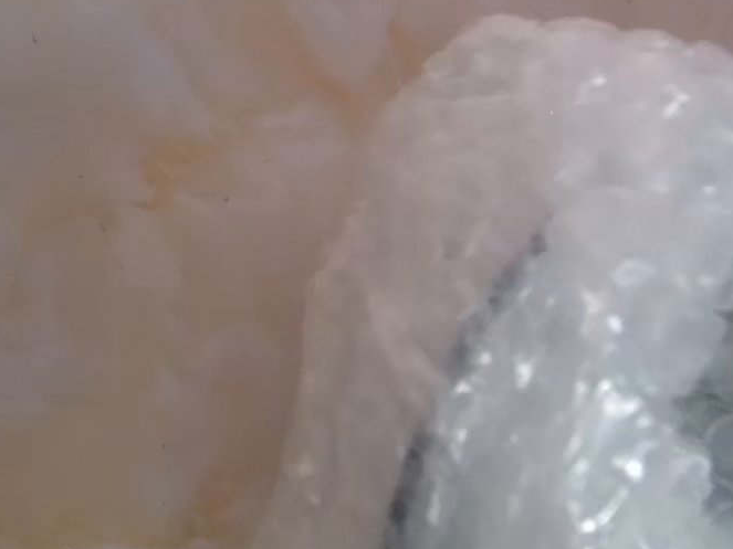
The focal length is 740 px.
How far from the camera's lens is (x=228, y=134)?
0.13m

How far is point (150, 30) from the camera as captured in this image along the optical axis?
11.8 centimetres

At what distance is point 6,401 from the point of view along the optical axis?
0.11 meters

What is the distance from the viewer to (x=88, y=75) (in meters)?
0.11

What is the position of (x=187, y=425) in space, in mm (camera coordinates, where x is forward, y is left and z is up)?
(126, 31, -24)

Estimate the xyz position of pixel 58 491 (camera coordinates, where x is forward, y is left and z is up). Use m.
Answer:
(0.114, 0.050, -0.032)

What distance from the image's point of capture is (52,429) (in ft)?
0.37

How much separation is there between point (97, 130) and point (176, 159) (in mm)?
14

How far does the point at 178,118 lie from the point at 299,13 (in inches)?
1.18

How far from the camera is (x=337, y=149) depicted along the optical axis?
140 millimetres

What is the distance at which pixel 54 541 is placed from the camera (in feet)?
0.38

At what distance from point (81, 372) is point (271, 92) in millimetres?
56

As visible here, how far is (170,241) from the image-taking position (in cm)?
12.2

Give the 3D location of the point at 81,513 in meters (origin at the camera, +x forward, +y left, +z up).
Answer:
(0.117, 0.047, -0.036)

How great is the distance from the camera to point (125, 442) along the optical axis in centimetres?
12.0
